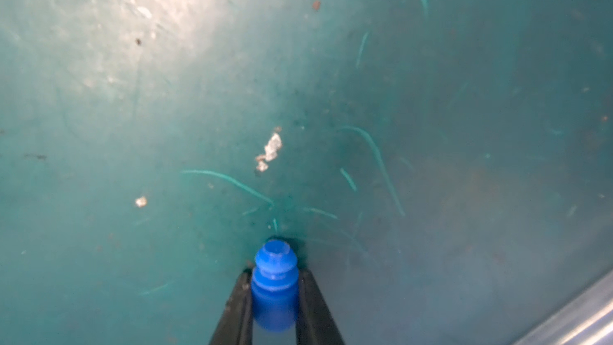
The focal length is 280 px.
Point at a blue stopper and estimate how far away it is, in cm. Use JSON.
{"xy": [274, 275], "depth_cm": 8.4}
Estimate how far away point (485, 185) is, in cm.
8.7
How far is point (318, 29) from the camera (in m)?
0.073
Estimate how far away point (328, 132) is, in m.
0.081
